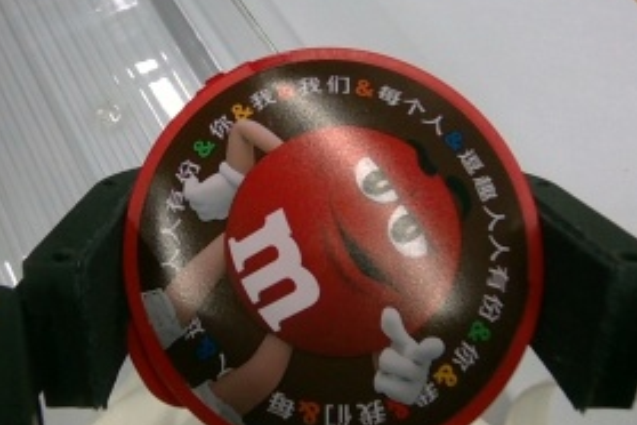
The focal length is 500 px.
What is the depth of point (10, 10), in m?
0.314
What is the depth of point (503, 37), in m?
0.344
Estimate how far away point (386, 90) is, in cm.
7.1
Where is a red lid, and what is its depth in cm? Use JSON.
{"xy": [334, 234], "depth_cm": 6.6}
